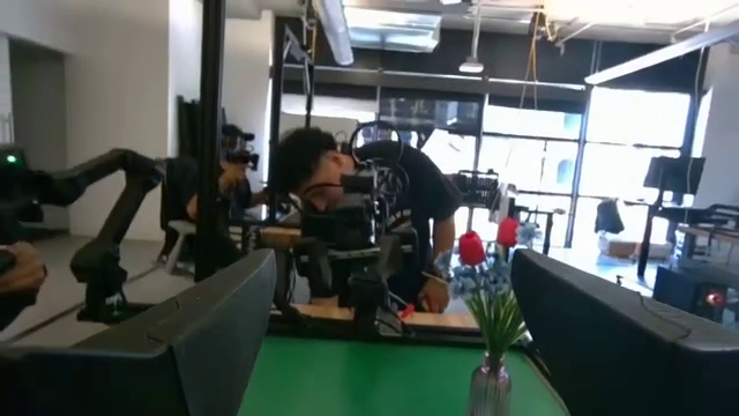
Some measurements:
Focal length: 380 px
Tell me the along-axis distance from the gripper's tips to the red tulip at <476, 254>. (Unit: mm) 370 millimetres
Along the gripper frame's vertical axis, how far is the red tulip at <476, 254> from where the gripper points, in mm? down 195 millimetres
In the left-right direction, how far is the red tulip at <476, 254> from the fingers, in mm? right 139 millimetres
